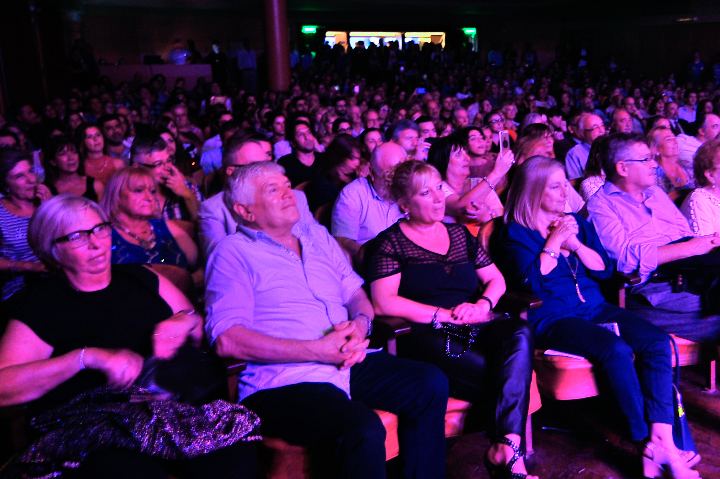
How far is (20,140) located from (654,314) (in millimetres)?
4199

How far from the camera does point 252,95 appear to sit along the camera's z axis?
38.8ft

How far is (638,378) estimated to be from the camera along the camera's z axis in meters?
2.14

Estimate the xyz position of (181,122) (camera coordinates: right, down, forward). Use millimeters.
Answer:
(-1631, -1123, 6473)

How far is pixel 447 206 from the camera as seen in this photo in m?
3.09

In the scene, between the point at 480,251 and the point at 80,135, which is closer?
the point at 480,251

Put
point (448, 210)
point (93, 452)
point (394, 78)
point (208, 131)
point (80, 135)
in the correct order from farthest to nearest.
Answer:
point (394, 78)
point (208, 131)
point (80, 135)
point (448, 210)
point (93, 452)

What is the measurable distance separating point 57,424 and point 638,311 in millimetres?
1945

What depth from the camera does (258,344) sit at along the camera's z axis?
1.87 meters

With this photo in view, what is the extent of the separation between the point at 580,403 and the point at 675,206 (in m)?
0.96

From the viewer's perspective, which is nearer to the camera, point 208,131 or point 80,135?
point 80,135

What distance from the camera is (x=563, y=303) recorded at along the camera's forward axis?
2.32 meters

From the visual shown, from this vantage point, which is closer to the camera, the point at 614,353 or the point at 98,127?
the point at 614,353

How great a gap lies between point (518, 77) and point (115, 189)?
13.3 m

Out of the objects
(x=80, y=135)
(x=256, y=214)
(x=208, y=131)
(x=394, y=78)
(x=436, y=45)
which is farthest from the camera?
(x=436, y=45)

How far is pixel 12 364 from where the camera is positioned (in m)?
1.73

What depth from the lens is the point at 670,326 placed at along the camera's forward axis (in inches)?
92.2

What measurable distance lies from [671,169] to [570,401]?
2014 millimetres

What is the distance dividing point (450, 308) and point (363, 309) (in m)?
0.32

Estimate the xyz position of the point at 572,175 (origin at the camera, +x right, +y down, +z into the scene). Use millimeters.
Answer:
(1384, -416, 3997)

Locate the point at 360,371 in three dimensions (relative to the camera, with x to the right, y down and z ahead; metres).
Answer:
(0.02, 0.41, 2.06)

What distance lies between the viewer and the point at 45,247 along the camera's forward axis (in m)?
1.83

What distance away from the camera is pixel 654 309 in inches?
95.7
